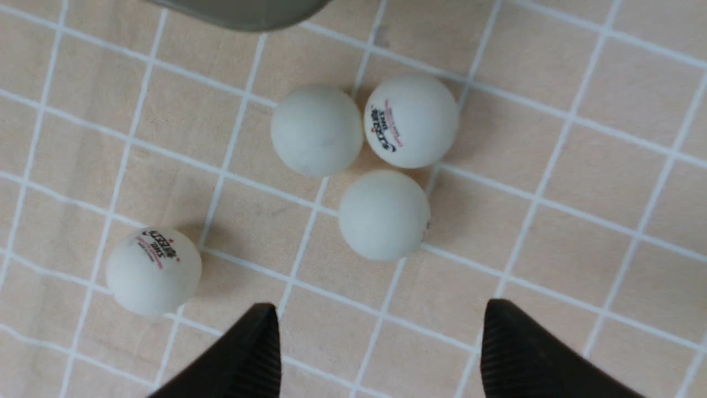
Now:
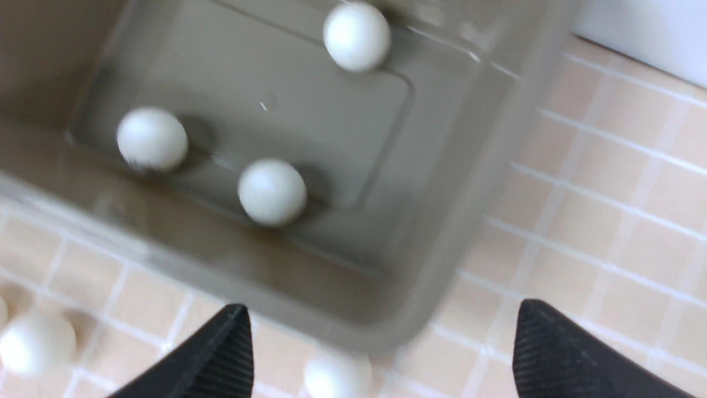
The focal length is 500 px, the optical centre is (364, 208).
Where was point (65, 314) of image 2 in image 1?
out of view
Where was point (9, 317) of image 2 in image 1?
out of view
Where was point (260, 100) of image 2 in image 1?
out of view
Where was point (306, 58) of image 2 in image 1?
out of view
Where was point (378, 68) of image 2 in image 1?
out of view
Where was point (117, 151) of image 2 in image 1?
out of view
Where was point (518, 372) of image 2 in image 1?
on the gripper
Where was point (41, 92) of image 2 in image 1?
out of view
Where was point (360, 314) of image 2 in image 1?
out of view
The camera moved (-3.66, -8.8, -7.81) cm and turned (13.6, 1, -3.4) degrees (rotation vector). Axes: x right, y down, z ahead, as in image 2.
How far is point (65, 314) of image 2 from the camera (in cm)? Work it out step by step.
Same point in image 1: out of view, so can't triangulate
Depth ≈ 33.5 cm
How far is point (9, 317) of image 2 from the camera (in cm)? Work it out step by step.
Same point in image 1: out of view, so can't triangulate
Depth ≈ 33.8 cm
